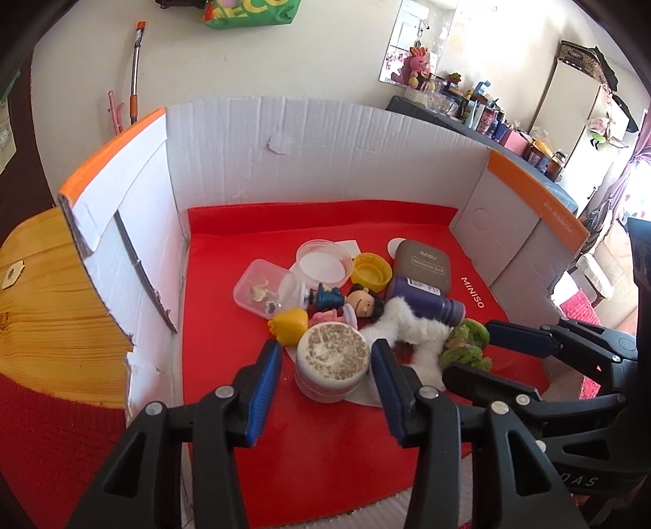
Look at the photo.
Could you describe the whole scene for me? A cardboard box lined with red material sits open in a lived-in room, with a pile of small toys and containers in the middle of it. Black gripper jaws with blue pads reach in from the bottom and right. Behind the box are a pale wall, a mirror and a dark counter crowded with bottles and jars.
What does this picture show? It shows black gripper jaws with blue pads reaching toward a heap of little toys and containers inside a red-lined cardboard box.
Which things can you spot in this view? I can spot a red-lined box, small toys, a clear plastic container, a jar with a speckled top, a purple cylindrical container, a dark grey case, black grippers, a wooden surface and a cluttered counter.
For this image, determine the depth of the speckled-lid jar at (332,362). 10.5cm
